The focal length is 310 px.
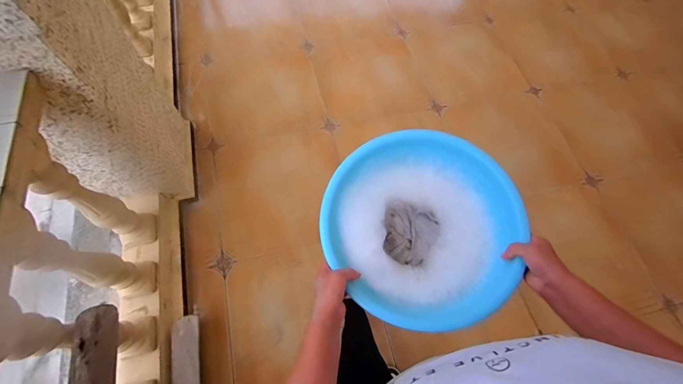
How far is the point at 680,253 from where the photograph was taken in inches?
53.40

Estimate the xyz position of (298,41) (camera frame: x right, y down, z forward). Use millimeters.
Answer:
(-246, -858, 1783)

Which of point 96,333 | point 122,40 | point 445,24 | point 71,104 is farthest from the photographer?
point 445,24

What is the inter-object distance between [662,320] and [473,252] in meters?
1.310

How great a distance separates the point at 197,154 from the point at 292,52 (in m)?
0.783

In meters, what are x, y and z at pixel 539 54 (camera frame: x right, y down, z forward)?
(1.112, -0.775, 1.772)

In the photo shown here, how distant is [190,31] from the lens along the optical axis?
1.802 m

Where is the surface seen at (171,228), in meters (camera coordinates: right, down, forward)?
(-0.689, 0.150, 1.259)

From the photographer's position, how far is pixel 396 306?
540mm

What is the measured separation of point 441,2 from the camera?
200.1cm

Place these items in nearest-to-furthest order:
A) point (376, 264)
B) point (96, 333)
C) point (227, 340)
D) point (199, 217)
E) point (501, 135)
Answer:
1. point (376, 264)
2. point (96, 333)
3. point (227, 340)
4. point (199, 217)
5. point (501, 135)

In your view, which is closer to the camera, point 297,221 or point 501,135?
point 297,221

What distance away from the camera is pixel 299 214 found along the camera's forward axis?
1.388m

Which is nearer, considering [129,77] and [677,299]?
[129,77]

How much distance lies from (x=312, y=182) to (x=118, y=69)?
799mm

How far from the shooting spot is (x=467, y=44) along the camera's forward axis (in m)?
1.746

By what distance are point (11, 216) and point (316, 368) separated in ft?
2.149

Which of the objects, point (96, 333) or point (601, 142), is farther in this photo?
point (601, 142)

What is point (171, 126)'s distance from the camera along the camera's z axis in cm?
129.3

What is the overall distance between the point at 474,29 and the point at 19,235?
82.42 inches

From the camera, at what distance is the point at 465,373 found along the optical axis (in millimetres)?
250

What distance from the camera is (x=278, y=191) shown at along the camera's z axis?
4.546ft

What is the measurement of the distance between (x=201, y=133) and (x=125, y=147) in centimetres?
52.9
